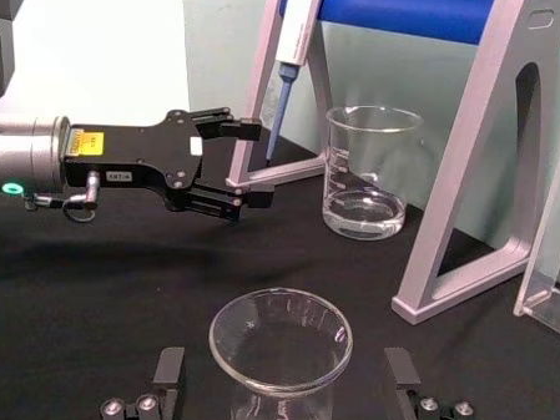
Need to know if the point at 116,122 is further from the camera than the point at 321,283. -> yep
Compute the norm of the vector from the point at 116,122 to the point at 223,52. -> About 319 mm, straight-line.
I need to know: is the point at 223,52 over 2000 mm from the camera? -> nope
